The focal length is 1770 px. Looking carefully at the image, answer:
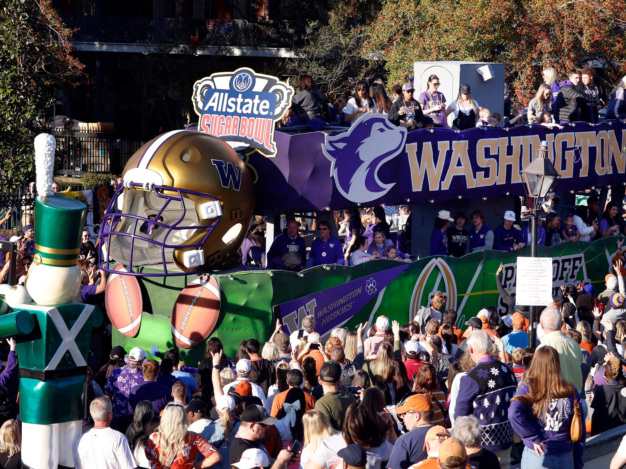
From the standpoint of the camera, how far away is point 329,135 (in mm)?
23564

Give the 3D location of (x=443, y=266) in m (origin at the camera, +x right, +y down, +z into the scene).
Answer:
(1.88, 0.47, 25.46)

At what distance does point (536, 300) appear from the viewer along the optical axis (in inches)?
793

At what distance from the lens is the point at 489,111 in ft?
91.1

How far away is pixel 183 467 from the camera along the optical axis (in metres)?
12.3

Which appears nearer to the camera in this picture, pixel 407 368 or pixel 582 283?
pixel 407 368

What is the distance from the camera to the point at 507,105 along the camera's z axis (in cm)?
3299

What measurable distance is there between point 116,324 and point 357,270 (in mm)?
3285

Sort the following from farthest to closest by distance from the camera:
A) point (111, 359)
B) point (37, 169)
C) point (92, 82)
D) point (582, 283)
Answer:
point (92, 82)
point (582, 283)
point (111, 359)
point (37, 169)

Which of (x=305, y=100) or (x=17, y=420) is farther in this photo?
(x=305, y=100)

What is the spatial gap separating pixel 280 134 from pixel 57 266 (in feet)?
36.5

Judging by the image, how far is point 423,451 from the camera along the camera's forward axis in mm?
12074

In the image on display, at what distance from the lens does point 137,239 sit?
2393 centimetres

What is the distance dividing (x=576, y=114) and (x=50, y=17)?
14.8 meters

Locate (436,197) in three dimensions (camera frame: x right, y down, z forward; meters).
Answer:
(1.83, -0.55, 26.21)

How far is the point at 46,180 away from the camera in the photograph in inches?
496

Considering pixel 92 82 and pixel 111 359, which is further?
pixel 92 82

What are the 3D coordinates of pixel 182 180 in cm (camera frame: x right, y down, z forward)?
(-157, -66, 2135)

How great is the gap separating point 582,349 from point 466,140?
27.6 feet

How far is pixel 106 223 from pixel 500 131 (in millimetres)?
7788

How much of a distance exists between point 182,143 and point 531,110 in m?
9.48

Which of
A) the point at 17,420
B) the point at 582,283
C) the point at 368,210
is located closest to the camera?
the point at 17,420

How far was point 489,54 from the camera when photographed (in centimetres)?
4703
